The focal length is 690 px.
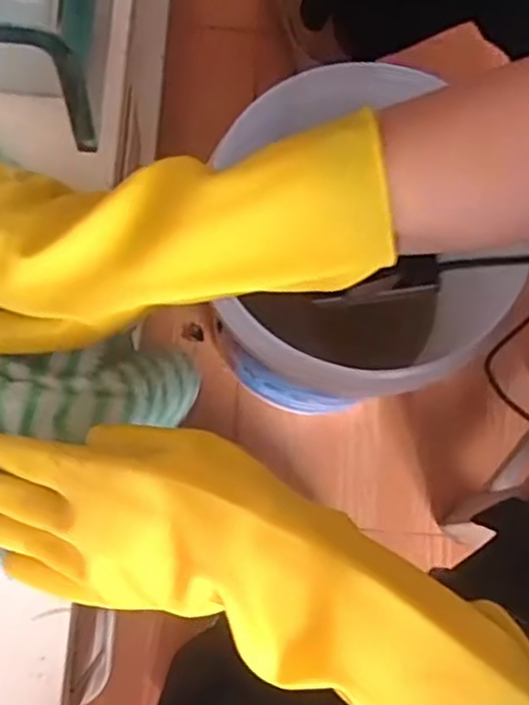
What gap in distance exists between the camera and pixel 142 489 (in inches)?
11.27

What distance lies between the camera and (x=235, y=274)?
326 mm

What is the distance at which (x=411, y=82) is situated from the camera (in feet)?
1.906

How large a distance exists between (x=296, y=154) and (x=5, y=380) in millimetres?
188

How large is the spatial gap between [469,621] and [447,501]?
498 mm

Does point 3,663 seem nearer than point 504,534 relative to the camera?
Yes

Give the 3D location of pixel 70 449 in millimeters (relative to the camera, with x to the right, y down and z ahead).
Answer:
(-91, 46, 308)

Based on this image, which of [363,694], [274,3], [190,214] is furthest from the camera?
[274,3]

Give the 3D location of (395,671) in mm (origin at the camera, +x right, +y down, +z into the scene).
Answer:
(50, 125, 264)

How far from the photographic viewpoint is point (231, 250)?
0.322 metres

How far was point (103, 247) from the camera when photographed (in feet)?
1.080

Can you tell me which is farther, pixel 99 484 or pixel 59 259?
pixel 59 259

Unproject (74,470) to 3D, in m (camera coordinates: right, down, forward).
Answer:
(-0.085, 0.053, 0.296)

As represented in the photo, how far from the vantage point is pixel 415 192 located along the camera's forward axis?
1.044 ft

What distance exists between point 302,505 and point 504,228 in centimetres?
15.3

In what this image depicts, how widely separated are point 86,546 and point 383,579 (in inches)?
5.05

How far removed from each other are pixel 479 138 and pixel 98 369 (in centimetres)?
22.2

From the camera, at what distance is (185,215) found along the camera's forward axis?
32.2cm

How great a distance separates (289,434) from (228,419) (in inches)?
2.69

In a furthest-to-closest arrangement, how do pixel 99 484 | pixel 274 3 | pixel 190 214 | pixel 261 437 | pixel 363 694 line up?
pixel 274 3 > pixel 261 437 > pixel 190 214 > pixel 99 484 > pixel 363 694

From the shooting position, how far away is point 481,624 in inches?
11.19

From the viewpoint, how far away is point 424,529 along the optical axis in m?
0.753

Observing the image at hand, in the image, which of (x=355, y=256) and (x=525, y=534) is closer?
(x=355, y=256)
